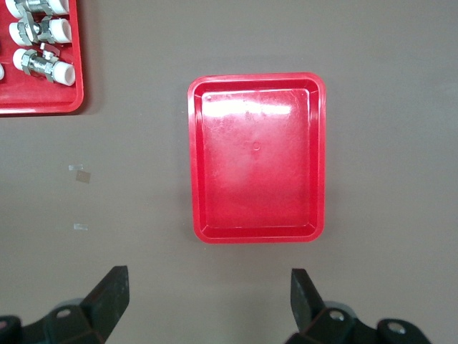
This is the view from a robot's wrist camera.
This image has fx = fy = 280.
[INFO] side offset from the gripper to the plain red tray at (x=258, y=125): 3 inches right
[INFO] wrist-cam vertical offset from the gripper axis to the plain red tray at (x=258, y=125): 4 inches up
[INFO] forward reach from the jaw tips to the plain red tray at (x=258, y=125): 16 inches
